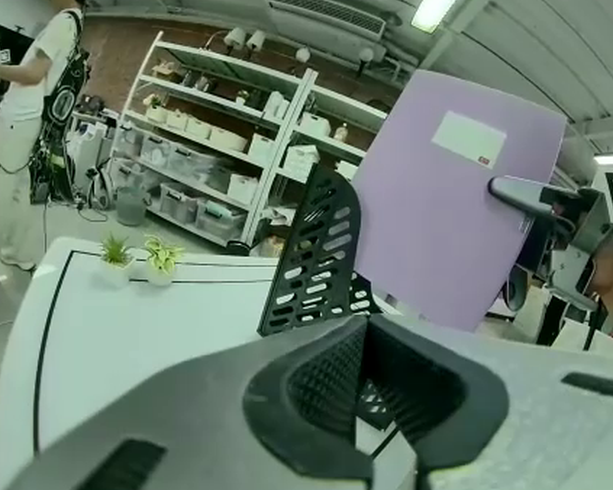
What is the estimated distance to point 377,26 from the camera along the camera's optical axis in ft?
4.637

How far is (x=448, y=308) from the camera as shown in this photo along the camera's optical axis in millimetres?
225

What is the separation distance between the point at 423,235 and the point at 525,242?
0.138m

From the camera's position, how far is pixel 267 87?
88.80 inches

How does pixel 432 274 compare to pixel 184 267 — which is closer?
pixel 432 274

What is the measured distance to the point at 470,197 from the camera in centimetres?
21.3

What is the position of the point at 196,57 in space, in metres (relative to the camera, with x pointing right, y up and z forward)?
(-1.417, 2.051, 1.962)

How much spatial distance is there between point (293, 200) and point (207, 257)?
7.244 feet

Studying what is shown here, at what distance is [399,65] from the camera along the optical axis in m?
1.748

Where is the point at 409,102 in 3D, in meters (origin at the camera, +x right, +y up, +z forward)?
(0.148, 0.217, 0.262)

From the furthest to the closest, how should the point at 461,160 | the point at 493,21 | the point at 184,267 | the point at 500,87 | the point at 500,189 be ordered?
the point at 500,87
the point at 493,21
the point at 184,267
the point at 461,160
the point at 500,189

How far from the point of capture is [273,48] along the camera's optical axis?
2253 millimetres

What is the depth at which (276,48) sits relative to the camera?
224.9 cm

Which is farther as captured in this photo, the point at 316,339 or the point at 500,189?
the point at 500,189

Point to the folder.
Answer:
[448, 203]

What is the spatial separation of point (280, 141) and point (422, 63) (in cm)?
181.3

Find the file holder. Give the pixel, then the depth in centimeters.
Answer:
(319, 252), 31.9 centimeters

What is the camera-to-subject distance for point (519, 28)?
0.675 metres

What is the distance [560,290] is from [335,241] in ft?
0.926
